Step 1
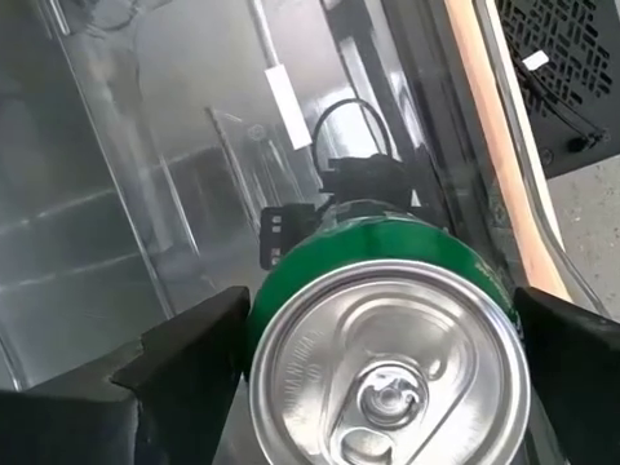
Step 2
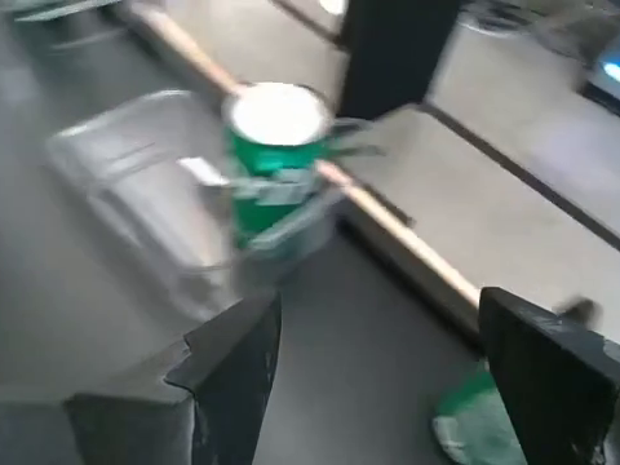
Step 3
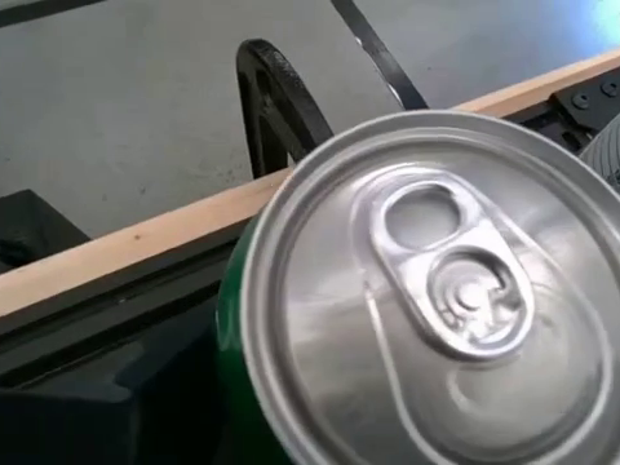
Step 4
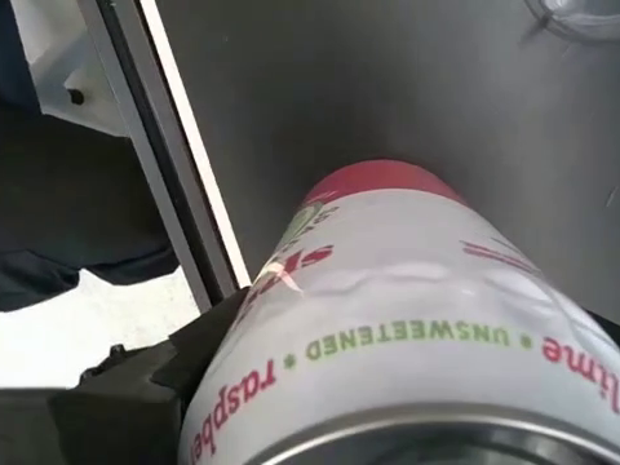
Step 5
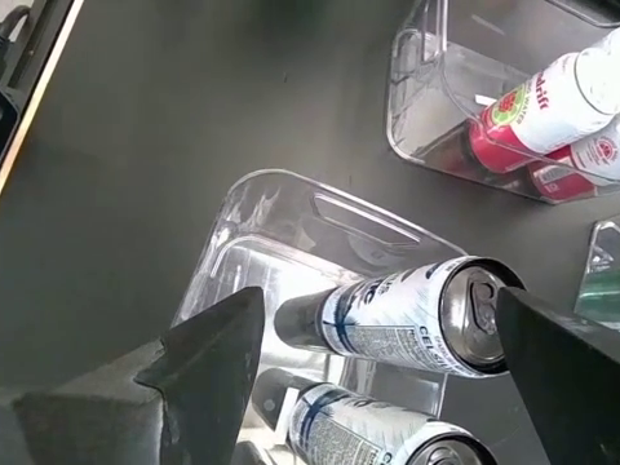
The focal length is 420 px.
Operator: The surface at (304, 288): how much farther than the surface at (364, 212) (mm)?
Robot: 87 millimetres
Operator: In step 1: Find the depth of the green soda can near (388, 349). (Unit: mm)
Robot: 82 millimetres
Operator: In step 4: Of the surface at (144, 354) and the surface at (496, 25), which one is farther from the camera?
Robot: The surface at (496, 25)
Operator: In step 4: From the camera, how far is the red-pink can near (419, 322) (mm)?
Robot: 52 millimetres
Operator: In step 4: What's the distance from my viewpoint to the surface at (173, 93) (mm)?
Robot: 149 millimetres
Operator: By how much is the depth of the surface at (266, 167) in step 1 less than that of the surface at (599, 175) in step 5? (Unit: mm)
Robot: 140 millimetres
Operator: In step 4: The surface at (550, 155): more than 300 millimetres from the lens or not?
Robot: No
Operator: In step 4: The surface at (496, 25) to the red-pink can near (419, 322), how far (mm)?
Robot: 119 millimetres
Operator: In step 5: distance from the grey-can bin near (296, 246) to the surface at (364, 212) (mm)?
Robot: 98 millimetres
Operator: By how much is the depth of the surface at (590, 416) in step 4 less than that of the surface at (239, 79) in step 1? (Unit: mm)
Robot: 160 millimetres
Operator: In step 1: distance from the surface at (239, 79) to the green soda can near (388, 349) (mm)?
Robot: 162 millimetres
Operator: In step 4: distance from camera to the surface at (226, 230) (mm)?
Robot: 163 millimetres
